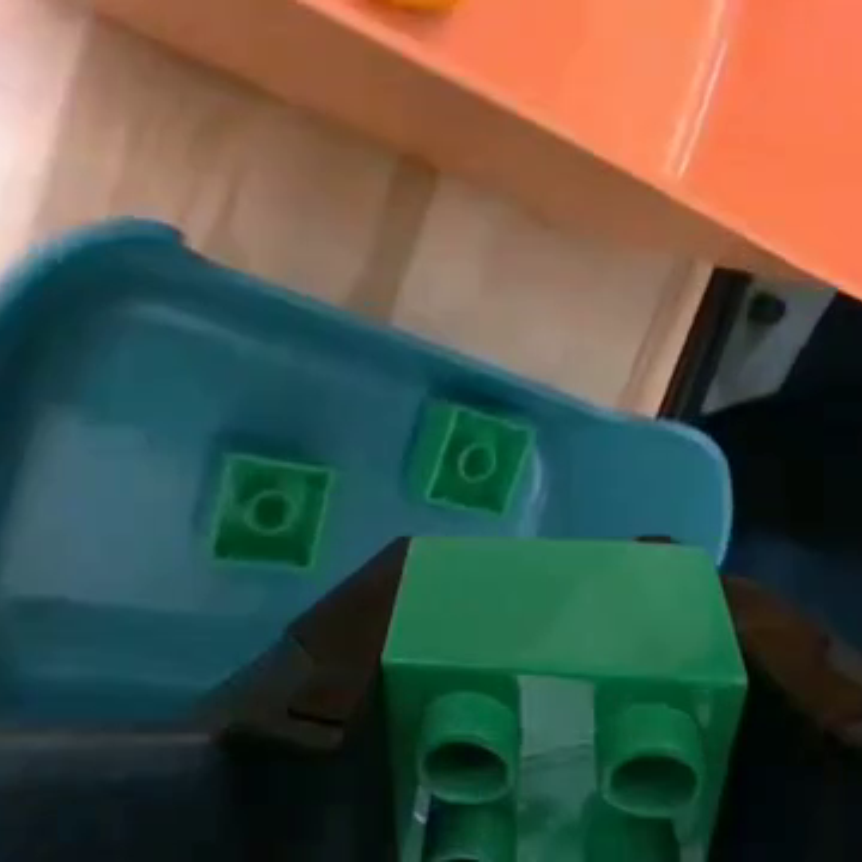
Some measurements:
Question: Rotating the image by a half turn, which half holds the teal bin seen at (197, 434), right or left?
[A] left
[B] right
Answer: B

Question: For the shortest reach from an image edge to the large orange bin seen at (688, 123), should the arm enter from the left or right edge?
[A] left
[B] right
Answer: B

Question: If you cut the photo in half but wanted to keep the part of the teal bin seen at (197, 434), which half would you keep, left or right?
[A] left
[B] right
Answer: A

